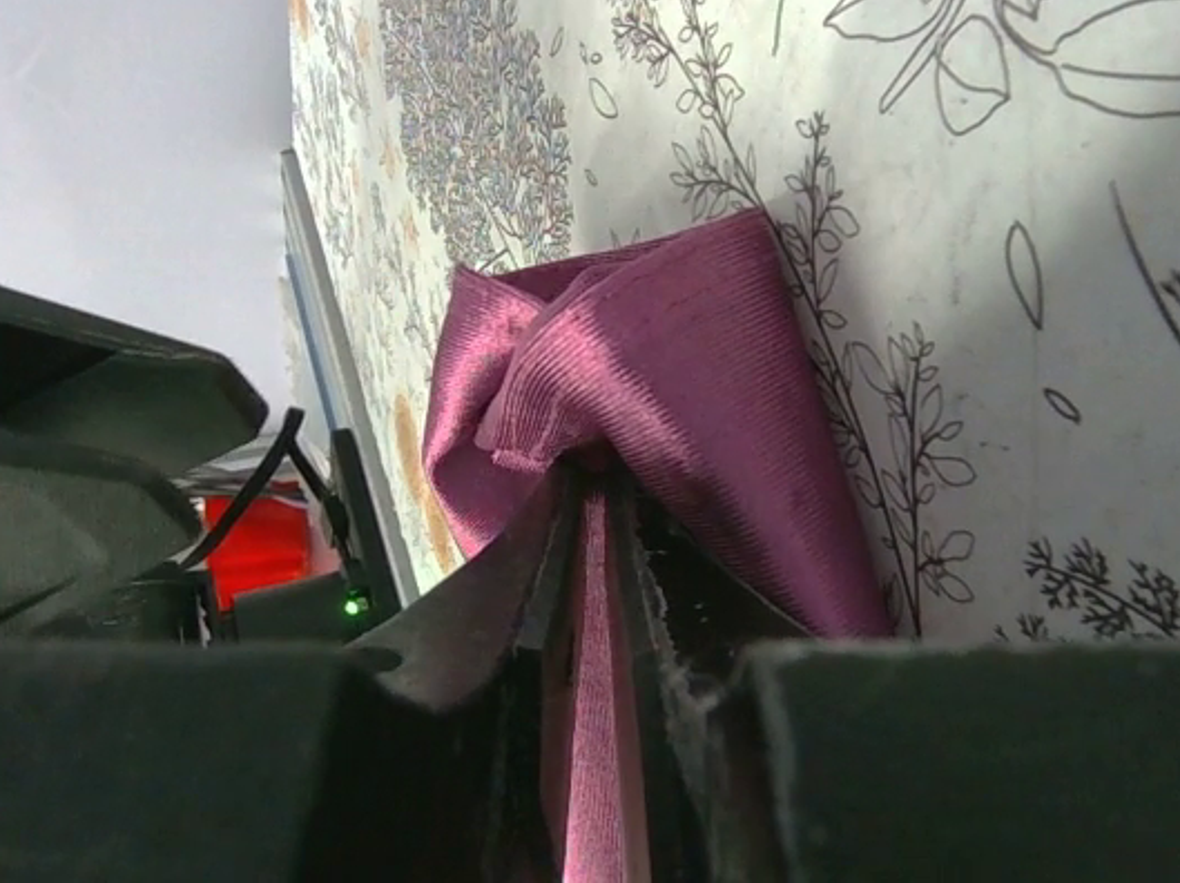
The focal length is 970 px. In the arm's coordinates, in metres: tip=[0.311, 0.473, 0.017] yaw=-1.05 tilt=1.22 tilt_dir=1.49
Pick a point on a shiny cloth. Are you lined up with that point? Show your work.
Shiny cloth: pixel (621, 353)
Where the gripper would land if lowered straight down: (595, 477)
Error right in the image ≈ 0.028 m
Error up in the image ≈ 0.029 m
Image right, in the arm's axes = (cos(yaw), sin(yaw)) = (cos(-1.05), sin(-1.05)) = (0.498, -0.867)
Image up, in the arm's axes = (-sin(yaw), cos(yaw)) = (0.867, 0.498)
Move = error right · image right + error up · image up = 0.028 · (0.498, -0.867) + 0.029 · (0.867, 0.498) = (0.039, -0.010) m
New position = tip + move = (0.311, 0.473) + (0.039, -0.010) = (0.350, 0.463) m
Length of the move = √(0.039² + (-0.010)²) = 0.040 m
Lined up (within 0.02 m)? 0.040 ≥ 0.02, so no
